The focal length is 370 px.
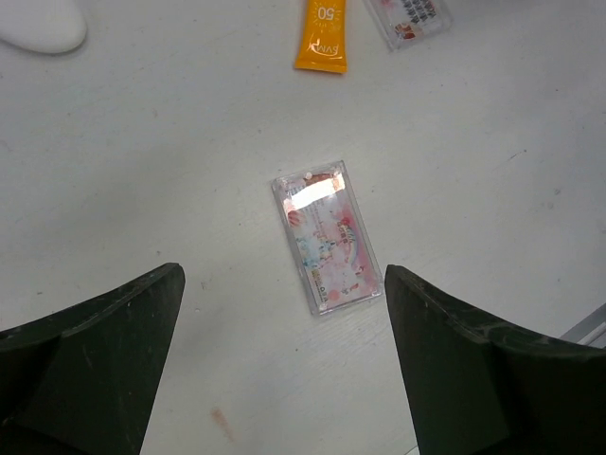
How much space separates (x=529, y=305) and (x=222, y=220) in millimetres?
279

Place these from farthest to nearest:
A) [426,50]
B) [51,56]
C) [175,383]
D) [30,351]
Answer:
[426,50] → [51,56] → [175,383] → [30,351]

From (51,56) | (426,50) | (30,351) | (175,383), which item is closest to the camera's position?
(30,351)

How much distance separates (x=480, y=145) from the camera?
13.39 inches

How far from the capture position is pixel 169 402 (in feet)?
0.944

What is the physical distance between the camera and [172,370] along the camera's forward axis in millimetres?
291

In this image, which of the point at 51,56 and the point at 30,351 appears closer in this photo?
the point at 30,351

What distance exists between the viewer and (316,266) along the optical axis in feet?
0.978

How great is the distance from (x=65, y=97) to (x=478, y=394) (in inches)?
14.13

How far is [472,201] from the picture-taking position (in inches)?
13.10

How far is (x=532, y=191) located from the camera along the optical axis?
0.339m

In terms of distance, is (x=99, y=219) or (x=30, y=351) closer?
(x=30, y=351)

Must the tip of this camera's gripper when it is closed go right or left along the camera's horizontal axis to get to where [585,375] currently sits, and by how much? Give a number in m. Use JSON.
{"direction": "right", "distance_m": 0.042}

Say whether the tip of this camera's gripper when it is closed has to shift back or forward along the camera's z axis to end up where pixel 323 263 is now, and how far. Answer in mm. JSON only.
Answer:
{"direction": "forward", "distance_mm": 149}

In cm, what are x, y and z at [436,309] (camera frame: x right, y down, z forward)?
(3.7, 2.0, 9.7)

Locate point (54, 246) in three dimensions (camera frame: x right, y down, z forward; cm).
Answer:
(-19.2, 1.3, 29.3)

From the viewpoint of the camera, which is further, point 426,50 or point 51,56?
point 426,50

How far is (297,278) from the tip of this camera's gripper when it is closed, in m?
0.162

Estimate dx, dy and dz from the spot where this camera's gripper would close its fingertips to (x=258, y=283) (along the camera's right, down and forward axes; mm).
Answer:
(-25, 26, 156)

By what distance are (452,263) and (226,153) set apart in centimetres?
21.7

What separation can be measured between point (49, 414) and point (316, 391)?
0.255 meters

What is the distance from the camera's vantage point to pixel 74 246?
0.295m

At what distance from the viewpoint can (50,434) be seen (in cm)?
7.3

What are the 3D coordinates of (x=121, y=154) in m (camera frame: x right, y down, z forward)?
(-0.145, -0.063, 0.307)

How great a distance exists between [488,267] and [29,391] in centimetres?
33.9

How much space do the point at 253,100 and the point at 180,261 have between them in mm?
152

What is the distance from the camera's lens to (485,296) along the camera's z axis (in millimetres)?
323
